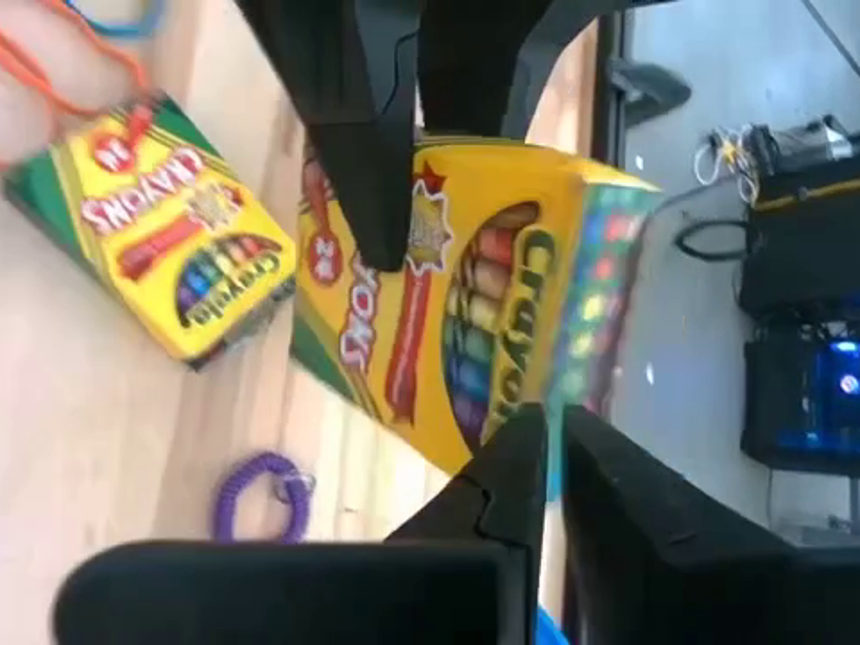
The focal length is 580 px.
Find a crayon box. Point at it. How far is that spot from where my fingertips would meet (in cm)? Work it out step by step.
Where the fingertips would meet: pixel (562, 425), depth ~ 10.9 cm
Crayon box: pixel (142, 203), depth ~ 24.3 cm
Forward = object depth - fingertip depth = 24.3 - 10.9 = 13.4 cm
Right of the fingertips ~ -16.4 cm
Down from the fingertips ~ -7.0 cm
Total distance = sqrt(forward**2 + right**2 + down**2) = sqrt(13.4**2 + (-16.4)**2 + (-7.0)**2) = 22.3 cm
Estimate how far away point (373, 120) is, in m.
0.117
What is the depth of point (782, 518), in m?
2.422
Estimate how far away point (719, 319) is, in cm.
221.6
